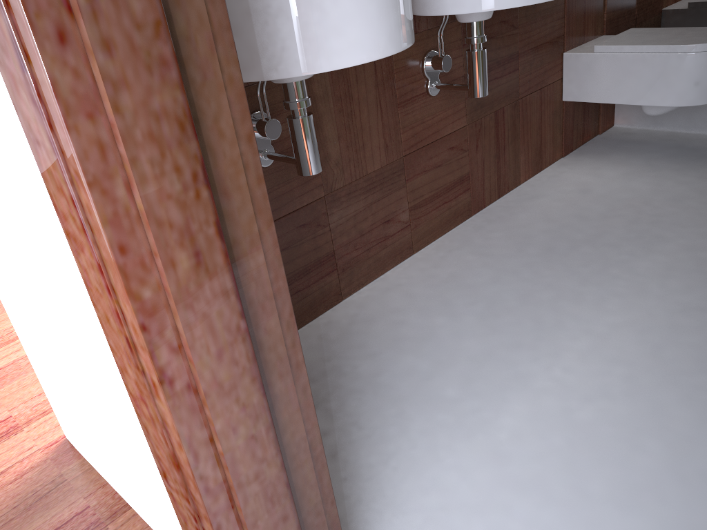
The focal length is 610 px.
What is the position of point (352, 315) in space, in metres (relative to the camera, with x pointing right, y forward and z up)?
(0.00, 1.64, -0.14)

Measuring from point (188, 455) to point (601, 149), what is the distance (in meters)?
2.33

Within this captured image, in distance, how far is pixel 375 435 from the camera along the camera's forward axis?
123cm

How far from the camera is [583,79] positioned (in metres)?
2.25

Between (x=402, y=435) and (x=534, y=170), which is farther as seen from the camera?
(x=534, y=170)

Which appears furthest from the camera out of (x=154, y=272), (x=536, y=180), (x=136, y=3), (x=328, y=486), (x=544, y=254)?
(x=536, y=180)

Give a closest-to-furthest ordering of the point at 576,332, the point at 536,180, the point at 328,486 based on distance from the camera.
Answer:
the point at 328,486 → the point at 576,332 → the point at 536,180

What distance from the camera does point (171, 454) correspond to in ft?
1.93

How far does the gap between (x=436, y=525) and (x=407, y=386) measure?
368 mm

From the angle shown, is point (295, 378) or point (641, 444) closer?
point (295, 378)

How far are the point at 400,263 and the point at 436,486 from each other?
0.87 metres

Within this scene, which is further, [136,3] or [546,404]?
[546,404]

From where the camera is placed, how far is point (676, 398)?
121 centimetres

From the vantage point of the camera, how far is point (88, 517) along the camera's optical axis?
3.75 feet

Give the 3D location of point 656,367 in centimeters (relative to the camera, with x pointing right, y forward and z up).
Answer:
(64, 129, -22)

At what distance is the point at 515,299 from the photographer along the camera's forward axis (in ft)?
5.25

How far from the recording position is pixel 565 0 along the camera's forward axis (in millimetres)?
2190

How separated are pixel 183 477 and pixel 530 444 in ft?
2.48

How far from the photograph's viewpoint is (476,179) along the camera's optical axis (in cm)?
205

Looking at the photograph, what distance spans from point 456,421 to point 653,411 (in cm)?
38

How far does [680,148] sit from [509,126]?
77 centimetres

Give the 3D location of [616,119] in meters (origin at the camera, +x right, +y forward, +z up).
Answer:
(1.16, 2.70, 0.64)

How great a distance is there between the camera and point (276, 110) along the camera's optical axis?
1.39m
